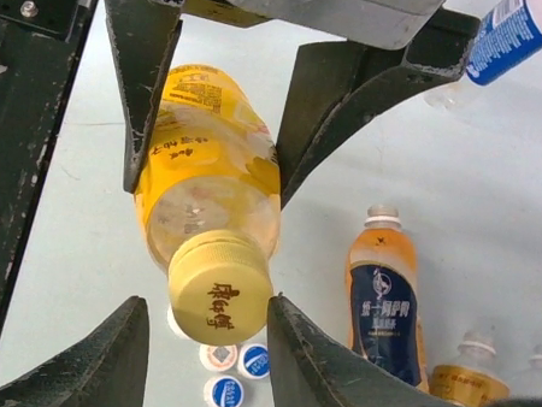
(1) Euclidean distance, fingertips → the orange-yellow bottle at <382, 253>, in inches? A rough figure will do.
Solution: Approximately 13 in.
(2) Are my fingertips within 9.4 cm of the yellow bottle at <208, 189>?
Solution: Yes.
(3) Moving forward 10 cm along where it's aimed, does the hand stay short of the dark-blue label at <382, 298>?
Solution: Yes.
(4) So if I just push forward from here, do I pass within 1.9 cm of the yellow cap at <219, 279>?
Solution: Yes.
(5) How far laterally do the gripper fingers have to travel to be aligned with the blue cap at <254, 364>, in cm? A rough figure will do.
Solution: Right 4 cm.
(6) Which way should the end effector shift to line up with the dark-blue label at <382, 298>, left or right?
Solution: Right.
